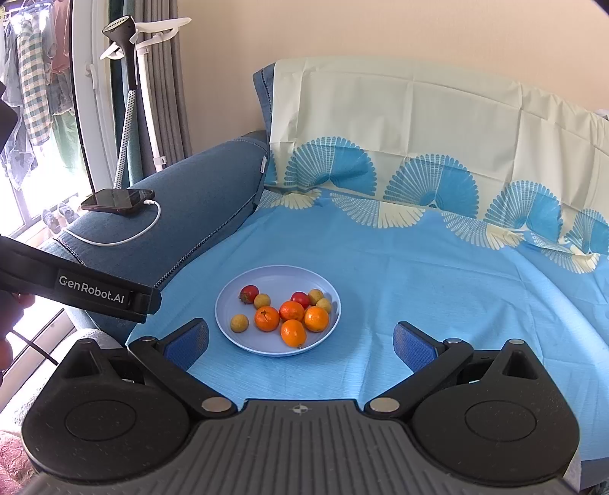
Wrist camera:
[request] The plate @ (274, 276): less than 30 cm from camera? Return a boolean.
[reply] false
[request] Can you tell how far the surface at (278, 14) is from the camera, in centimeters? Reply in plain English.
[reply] Measured from the camera, the surface at (278, 14) is 67.8 cm away.
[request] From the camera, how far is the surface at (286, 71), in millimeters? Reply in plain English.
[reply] In camera coordinates, the surface at (286, 71) has a depth of 677 mm.
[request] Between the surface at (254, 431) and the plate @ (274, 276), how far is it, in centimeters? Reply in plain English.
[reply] distance from the plate @ (274, 276) to the surface at (254, 431) is roughly 44.5 cm
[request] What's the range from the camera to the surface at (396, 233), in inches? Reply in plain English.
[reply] In this image, the depth of the surface at (396, 233) is roughly 24.6 in.
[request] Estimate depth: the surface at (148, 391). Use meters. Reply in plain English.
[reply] From where the picture was taken, the surface at (148, 391) is about 0.057 m away.
